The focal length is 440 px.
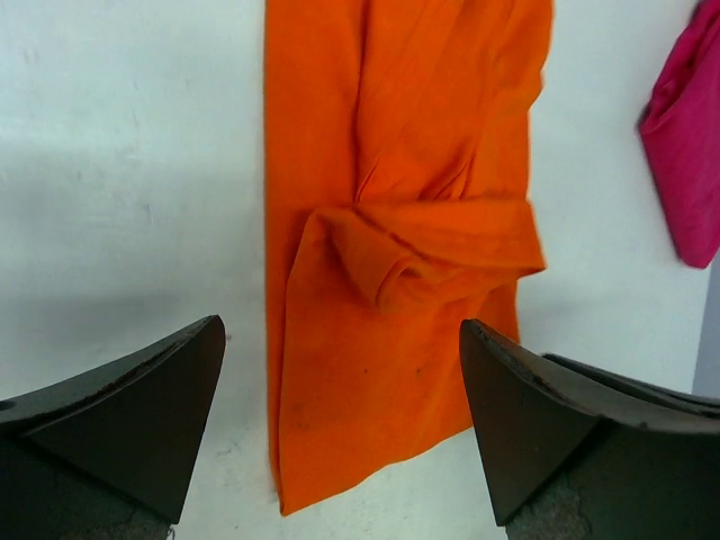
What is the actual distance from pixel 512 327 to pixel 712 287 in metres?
0.511

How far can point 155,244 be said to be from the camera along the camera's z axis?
7.49 inches

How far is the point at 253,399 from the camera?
0.744 ft

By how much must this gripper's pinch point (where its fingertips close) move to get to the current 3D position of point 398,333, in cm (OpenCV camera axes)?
(2.8, 1.6, 10.1)

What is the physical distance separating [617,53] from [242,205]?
1.266ft

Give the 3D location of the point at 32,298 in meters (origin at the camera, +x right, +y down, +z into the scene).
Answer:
(-0.124, 0.009, 0.167)

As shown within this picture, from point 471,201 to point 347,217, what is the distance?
0.300 ft

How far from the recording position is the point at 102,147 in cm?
17.4

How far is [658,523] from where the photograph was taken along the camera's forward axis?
0.056 meters

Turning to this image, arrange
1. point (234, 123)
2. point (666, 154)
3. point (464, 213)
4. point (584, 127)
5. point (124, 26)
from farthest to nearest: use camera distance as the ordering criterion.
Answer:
point (666, 154) > point (584, 127) > point (464, 213) > point (234, 123) > point (124, 26)

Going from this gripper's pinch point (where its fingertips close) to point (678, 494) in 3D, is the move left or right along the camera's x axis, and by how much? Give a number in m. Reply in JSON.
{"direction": "right", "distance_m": 0.044}

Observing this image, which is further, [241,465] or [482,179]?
[482,179]

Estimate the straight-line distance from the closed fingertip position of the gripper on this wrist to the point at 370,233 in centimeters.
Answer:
7.7

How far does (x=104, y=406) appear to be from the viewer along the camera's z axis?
80mm

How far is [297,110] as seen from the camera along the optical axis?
215 millimetres

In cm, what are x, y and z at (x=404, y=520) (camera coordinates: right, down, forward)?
(3.3, 17.1, 30.6)

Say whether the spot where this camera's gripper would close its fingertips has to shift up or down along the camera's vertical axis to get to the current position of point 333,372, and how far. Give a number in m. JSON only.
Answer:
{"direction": "down", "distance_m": 0.034}

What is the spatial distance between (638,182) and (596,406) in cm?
46.9

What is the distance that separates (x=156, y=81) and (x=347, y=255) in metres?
0.112

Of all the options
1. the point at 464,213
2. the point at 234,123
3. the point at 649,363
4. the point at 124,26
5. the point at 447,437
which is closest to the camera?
the point at 124,26

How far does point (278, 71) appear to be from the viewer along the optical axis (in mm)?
208

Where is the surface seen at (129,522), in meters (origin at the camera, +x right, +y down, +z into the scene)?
(-0.046, 0.050, 0.089)

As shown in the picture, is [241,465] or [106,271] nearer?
[106,271]

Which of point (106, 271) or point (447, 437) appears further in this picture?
point (447, 437)

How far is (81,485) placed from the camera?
0.241ft

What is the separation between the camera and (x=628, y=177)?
0.442 meters

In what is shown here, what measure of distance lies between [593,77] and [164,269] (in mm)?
385
